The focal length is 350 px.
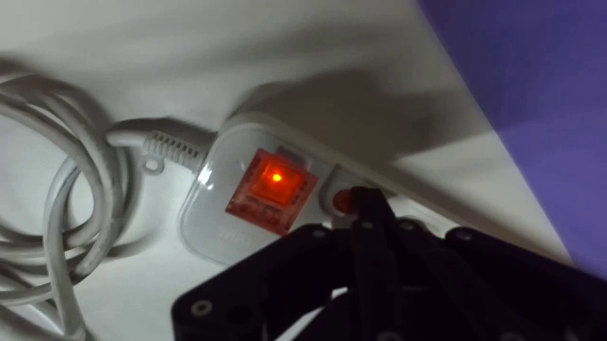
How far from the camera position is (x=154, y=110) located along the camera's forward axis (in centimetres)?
18.2

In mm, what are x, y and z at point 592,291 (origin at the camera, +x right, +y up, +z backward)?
(77, -32, -94)

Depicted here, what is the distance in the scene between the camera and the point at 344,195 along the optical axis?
17.2cm

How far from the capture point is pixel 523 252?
11.3cm

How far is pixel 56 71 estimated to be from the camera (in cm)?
17.1

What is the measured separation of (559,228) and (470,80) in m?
0.131

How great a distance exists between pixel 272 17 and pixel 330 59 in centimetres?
3.7

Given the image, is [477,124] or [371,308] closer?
[371,308]

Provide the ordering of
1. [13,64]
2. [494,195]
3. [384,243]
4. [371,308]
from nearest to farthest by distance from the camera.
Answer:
[371,308], [384,243], [13,64], [494,195]

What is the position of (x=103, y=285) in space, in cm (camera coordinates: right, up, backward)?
(-12.2, -6.8, -21.0)

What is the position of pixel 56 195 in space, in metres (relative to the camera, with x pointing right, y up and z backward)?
(-0.131, -0.012, -0.184)

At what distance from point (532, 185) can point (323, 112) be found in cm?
15.0

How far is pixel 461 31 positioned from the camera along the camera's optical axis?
19.2 centimetres

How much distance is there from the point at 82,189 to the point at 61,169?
0.016m

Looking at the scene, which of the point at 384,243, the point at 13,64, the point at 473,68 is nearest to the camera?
the point at 384,243

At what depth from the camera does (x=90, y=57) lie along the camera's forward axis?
0.562ft

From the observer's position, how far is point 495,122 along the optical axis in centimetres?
21.2

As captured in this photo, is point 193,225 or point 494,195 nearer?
point 193,225

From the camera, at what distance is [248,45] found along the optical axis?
0.180 metres

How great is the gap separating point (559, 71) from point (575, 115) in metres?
0.031

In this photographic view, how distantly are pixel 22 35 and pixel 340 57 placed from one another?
0.507 feet

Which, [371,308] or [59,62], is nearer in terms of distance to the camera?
[371,308]

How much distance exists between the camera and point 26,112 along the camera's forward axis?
16.6 cm
